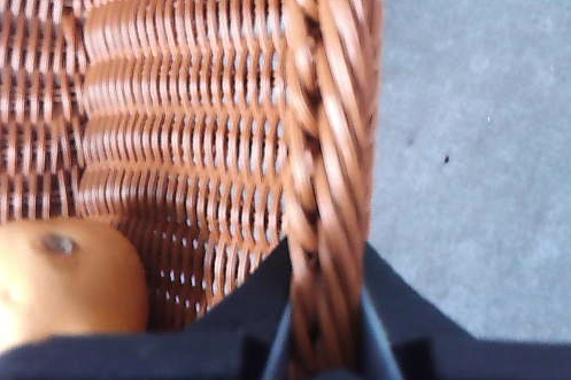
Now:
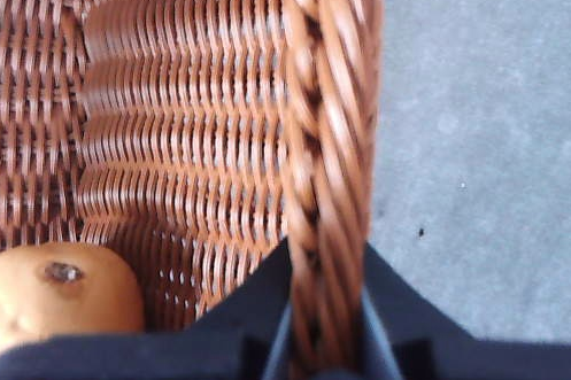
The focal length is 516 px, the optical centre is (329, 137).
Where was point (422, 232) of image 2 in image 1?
[447, 159]
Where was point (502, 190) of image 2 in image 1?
[524, 124]
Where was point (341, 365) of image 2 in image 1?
on the gripper
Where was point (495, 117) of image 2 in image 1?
[524, 59]
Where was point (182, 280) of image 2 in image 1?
moved
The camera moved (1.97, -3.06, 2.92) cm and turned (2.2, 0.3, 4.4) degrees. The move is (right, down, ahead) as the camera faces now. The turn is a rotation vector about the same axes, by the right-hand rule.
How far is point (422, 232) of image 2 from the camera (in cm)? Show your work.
Match in image 1: (447, 159)
Lens distortion: small
Without the rotation = (447, 159) rotated by (-2.2, -0.3, -4.4) degrees = (447, 170)
Parallax in y = 170 − 232 = -62 px
Pixels from centre = 170 − 137 = 33 px
Depth = (focal length × move down − pixels from centre × move ahead) ÷ parallax = (516 × (-3.06) − 33 × 2.92) ÷ (-62) = (-1578.96 − 96.36) ÷ (-62) = -1675.32 ÷ (-62) = 27.0 cm
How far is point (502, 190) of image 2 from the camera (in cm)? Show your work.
Match in image 1: (524, 124)
Lens distortion: small
Without the rotation = (524, 124) rotated by (-2.2, -0.3, -4.4) degrees = (520, 129)
Parallax in y = 129 − 190 = -61 px
Pixels from centre = 129 − 137 = -8 px
Depth = (focal length × move down − pixels from centre × move ahead) ÷ parallax = (516 × (-3.06) − (-8) × 2.92) ÷ (-61) = (-1578.96 − (-23.36)) ÷ (-61) = -1555.6 ÷ (-61) = 25.5 cm
